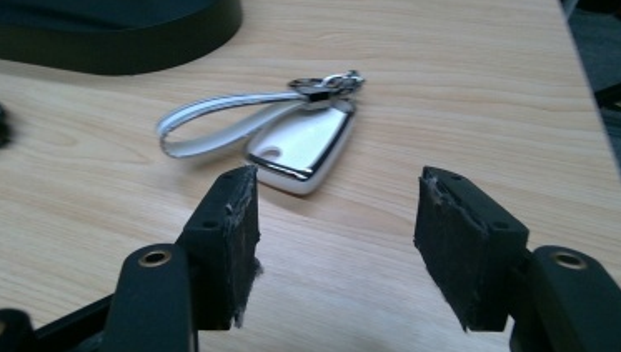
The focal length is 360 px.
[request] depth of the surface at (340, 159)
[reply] 0.185m.
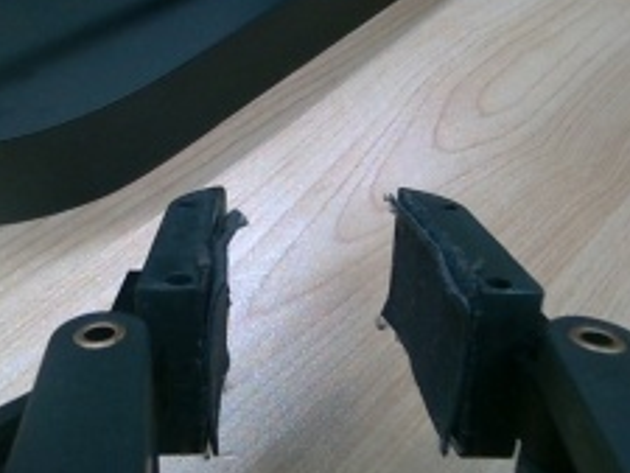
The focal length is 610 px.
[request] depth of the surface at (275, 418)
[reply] 0.133m.
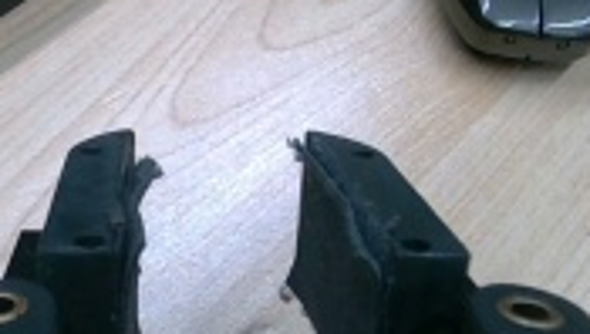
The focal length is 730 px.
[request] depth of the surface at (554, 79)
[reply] 0.171m.
